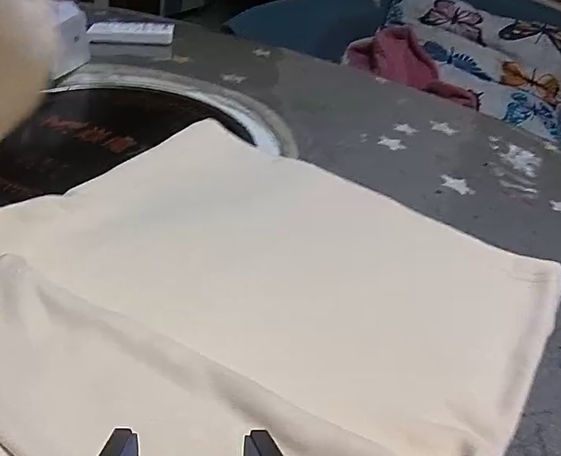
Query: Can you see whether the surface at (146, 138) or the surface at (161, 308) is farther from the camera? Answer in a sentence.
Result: I'd go with the surface at (146, 138).
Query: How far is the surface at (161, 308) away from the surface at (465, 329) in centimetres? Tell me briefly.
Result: Best guess: 15.3 cm.
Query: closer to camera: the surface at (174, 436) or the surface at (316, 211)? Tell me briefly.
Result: The surface at (174, 436), it seems.
